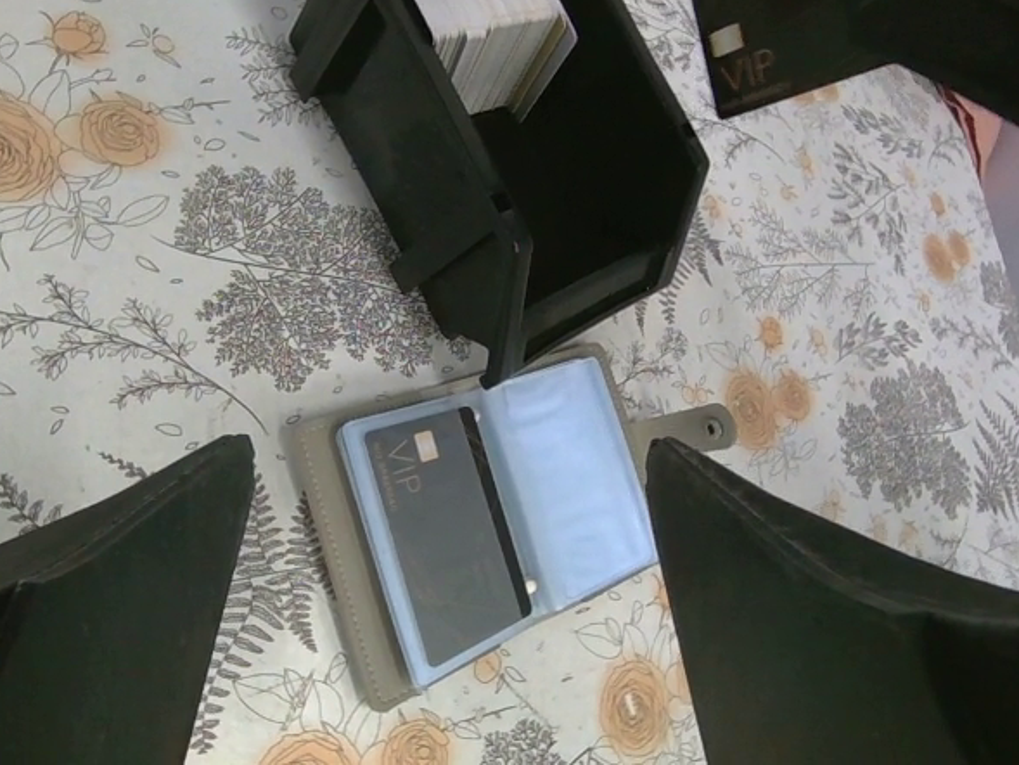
Along its longest axis, the dark VIP card located at (429, 461) measures 0.08 m.
The distance from the camera to the grey card holder is 0.34 m.
